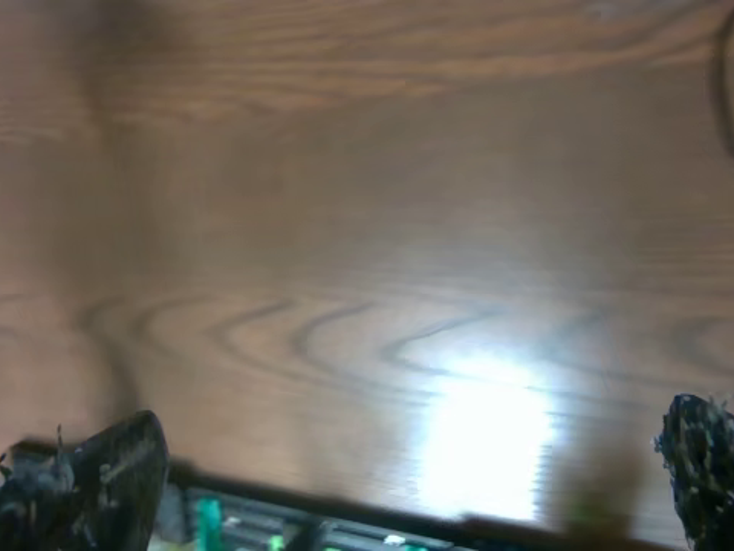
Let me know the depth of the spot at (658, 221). 0.348 m
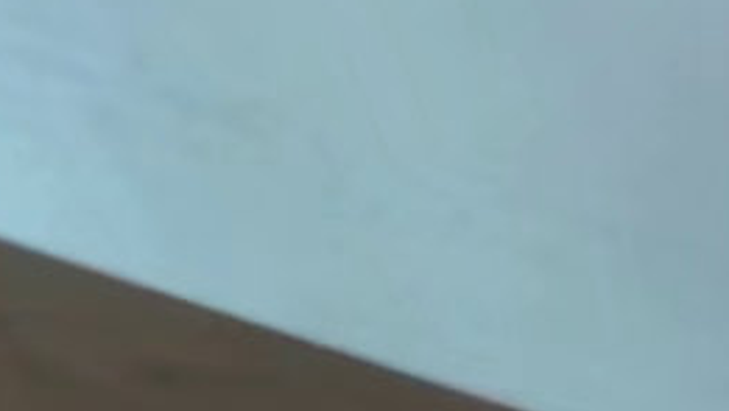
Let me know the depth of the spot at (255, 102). 0.608 m
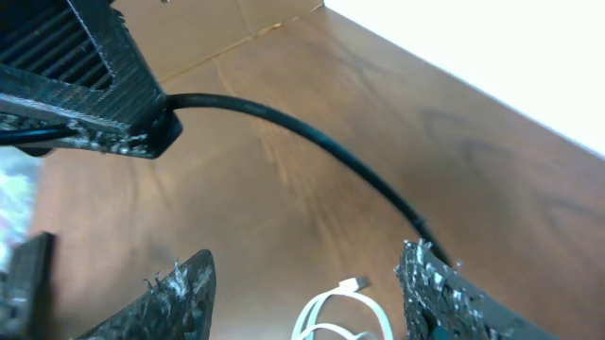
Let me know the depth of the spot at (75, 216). 0.545 m
